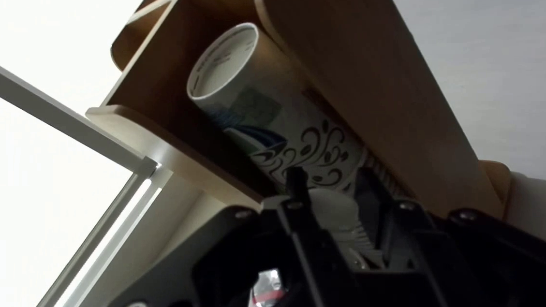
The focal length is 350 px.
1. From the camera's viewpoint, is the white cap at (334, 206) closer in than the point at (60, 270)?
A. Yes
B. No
A
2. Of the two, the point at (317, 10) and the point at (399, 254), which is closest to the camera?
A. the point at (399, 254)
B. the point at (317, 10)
A
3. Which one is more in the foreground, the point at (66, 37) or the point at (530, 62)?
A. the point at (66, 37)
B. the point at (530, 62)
B
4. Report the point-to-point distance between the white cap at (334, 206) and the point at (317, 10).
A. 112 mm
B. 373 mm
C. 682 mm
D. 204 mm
A
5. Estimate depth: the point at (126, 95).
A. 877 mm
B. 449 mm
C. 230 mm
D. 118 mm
C
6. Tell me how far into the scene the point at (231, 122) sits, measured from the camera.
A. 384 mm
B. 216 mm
B
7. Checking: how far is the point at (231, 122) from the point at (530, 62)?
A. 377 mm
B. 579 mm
B
